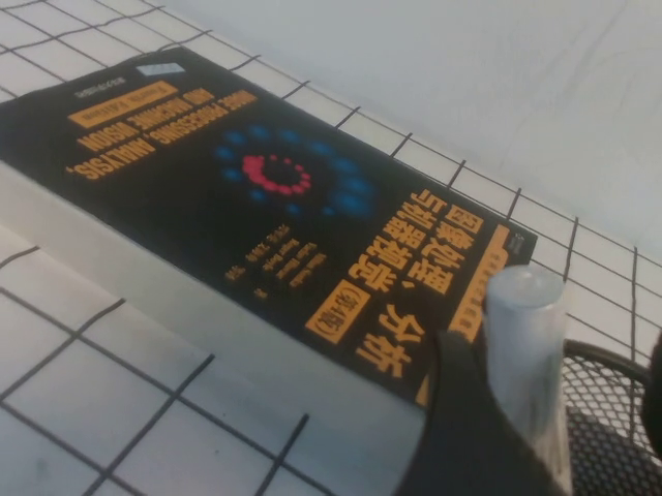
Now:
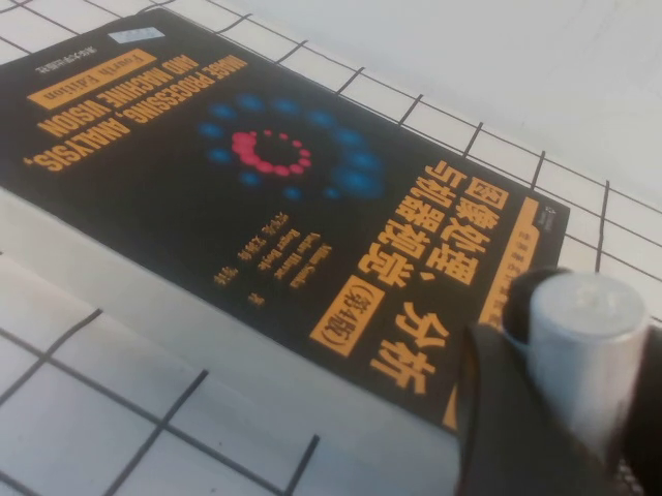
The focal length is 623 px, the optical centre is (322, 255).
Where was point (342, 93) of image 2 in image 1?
[340, 128]
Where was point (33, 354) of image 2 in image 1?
[66, 332]
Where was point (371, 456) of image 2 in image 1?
[353, 431]
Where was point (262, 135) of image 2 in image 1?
[268, 159]
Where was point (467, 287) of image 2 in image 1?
[442, 296]
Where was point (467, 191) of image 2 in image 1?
[446, 216]
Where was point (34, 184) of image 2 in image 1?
[74, 189]
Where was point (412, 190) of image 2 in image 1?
[398, 213]
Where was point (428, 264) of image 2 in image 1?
[409, 274]
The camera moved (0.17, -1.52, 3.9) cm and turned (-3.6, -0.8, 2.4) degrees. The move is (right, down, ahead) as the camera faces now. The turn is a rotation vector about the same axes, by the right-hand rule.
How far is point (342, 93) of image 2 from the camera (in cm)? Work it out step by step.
In image 1: (340, 128)
Lens distortion: small
With the camera's turn undone = (340, 128) rotated by (3.6, 0.8, -2.4) degrees = (343, 86)
Shift in y = 86 − 93 = -7 px, too small to triangulate
Estimated depth ≈ 43.4 cm
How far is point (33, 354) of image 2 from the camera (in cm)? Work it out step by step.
In image 1: (66, 332)
Lens distortion: small
With the camera's turn undone = (66, 332) rotated by (3.6, 0.8, -2.4) degrees = (80, 303)
Shift in y = 303 − 354 = -51 px
Pixels from centre = 303 − 255 = 48 px
Depth = (focal length × move down − pixels from centre × move ahead) / shift = (623 × (-1.52) − 48 × 3.9) / (-51) = (-946.96 − 187.2) / (-51) = -1134.16 / (-51) = 22.2 cm
